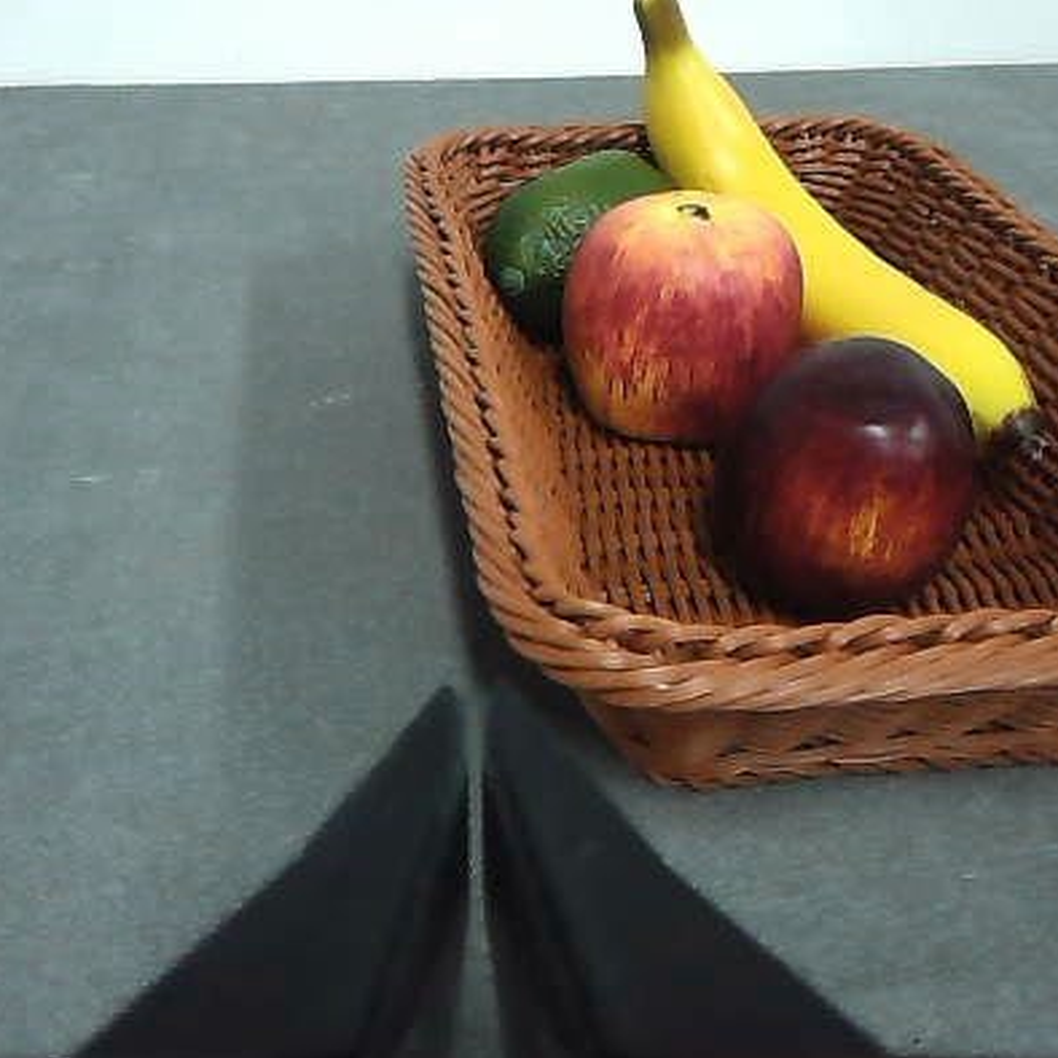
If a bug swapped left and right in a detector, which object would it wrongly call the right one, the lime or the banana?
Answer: The lime
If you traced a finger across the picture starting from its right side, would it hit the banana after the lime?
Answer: No
